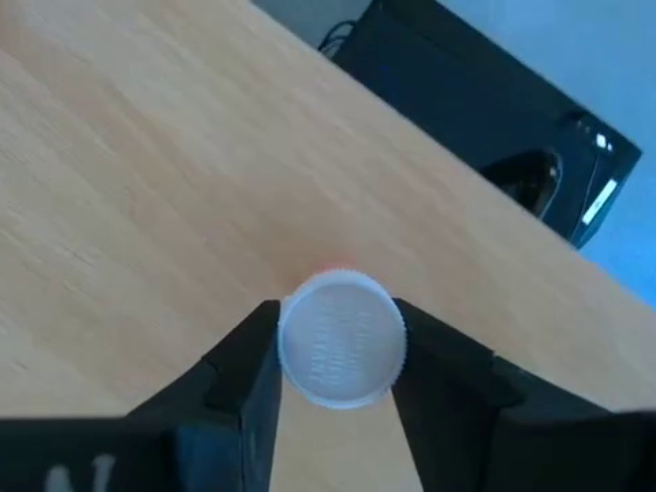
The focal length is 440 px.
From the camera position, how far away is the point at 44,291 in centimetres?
14.5

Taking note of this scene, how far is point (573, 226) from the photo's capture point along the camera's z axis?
0.632m

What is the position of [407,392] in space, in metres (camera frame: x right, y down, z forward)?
(0.016, 0.029, 0.089)

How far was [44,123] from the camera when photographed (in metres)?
0.142

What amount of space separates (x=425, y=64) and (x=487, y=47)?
0.280ft

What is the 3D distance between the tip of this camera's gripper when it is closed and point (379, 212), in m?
0.054

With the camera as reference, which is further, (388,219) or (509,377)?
(388,219)

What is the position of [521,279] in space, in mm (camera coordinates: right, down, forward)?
(65, 11, 156)

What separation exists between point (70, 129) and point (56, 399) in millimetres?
94

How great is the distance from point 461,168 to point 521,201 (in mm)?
133

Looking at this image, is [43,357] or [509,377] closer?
[509,377]

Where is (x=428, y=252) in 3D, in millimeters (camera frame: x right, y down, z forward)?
(34, 2, 154)

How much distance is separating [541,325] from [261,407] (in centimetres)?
12.2

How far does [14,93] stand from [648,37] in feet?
4.547

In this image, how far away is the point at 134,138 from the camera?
5.68 inches

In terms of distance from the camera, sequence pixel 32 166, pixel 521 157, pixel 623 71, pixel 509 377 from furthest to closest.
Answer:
pixel 623 71 > pixel 521 157 > pixel 32 166 > pixel 509 377

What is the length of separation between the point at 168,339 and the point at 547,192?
0.212 meters

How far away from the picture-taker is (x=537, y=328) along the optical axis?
0.518ft

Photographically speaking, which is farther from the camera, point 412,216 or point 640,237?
point 640,237

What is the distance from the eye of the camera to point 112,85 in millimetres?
143

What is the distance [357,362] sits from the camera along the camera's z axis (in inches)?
3.53

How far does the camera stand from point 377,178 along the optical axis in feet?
0.494

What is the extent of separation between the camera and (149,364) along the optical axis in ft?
0.488

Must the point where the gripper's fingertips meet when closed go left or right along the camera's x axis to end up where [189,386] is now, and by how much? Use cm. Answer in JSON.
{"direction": "left", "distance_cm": 2.1}

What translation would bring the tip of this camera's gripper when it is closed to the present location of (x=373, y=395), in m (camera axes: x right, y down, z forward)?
(0.008, 0.012, -0.020)

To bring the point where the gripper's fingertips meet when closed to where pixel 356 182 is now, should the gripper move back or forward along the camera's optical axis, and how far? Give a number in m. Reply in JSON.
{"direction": "forward", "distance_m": 0.041}

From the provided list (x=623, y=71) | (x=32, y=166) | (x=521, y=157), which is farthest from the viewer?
(x=623, y=71)
